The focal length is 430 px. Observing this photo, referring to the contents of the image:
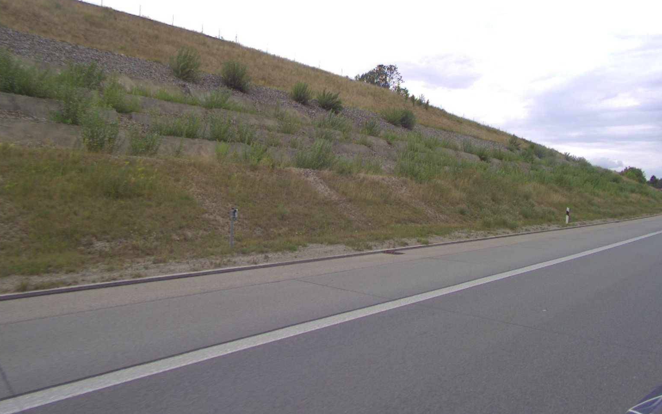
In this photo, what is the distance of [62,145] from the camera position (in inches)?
557

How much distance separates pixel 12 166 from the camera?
33.9 ft

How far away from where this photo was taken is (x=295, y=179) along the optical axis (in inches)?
683

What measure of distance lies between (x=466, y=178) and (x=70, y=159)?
24.5m

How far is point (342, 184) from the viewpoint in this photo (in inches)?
740

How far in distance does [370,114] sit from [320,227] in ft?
107

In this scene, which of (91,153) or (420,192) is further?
(420,192)

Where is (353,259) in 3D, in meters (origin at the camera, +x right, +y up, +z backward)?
(0.55, -1.28, -10.87)

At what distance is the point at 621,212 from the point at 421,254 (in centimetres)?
3750

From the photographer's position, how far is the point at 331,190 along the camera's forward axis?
17.8 meters

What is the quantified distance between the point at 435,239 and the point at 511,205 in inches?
508

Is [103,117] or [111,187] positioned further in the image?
[103,117]

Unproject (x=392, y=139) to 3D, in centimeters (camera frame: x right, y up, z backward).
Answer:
(533, 564, -3752)

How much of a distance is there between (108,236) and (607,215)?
127ft

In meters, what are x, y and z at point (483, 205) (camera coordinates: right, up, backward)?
(8.57, 0.06, -24.90)

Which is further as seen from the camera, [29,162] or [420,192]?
[420,192]

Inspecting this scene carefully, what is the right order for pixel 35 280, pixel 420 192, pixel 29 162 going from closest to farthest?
pixel 35 280, pixel 29 162, pixel 420 192

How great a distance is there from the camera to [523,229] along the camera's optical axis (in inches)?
847

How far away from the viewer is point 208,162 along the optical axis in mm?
15339

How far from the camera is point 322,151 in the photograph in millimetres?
24042

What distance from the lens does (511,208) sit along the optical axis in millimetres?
25639

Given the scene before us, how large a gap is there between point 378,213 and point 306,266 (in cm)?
819

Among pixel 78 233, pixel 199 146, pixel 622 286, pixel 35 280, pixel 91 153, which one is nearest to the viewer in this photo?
pixel 35 280
